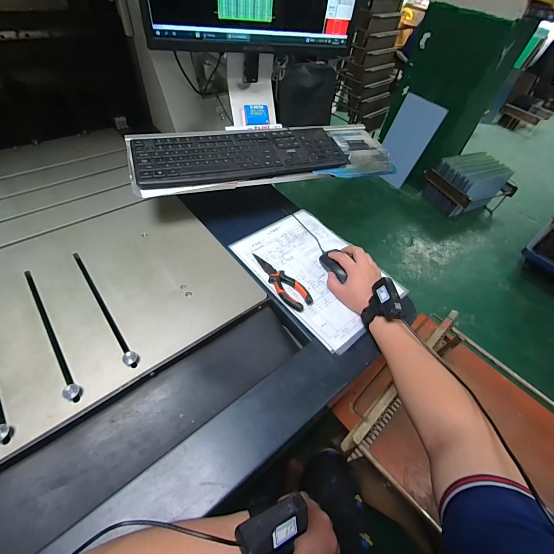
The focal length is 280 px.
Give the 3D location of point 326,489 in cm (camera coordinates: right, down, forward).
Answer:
(10.8, 46.0, 61.5)

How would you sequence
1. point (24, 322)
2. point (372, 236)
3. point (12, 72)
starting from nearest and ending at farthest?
point (24, 322) → point (12, 72) → point (372, 236)

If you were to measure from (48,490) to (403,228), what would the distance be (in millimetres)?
2249

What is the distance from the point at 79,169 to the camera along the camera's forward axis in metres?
0.72

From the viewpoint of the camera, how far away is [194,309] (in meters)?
0.49

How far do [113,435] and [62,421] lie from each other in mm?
64

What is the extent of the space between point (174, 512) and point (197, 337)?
21.6 cm

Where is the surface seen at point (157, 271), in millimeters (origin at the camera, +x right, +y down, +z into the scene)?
(-225, -11, 536)

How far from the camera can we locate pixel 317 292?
0.55m

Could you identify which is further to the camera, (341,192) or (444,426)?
(341,192)

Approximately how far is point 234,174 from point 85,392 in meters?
0.45

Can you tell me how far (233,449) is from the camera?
1.237 ft

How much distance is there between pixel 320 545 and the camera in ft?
1.07

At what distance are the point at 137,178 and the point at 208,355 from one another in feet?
1.14

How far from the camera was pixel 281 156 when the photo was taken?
0.62m

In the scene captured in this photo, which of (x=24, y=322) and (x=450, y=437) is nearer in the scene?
(x=450, y=437)

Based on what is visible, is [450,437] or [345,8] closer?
[450,437]

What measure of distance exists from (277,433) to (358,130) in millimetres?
749

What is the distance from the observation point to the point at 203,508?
338mm

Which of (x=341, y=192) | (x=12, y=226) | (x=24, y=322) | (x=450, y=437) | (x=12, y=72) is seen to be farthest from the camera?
(x=341, y=192)

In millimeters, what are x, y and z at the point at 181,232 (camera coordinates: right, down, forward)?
(-202, -95, 602)

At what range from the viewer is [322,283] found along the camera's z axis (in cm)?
56.6

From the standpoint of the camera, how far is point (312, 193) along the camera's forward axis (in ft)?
7.07
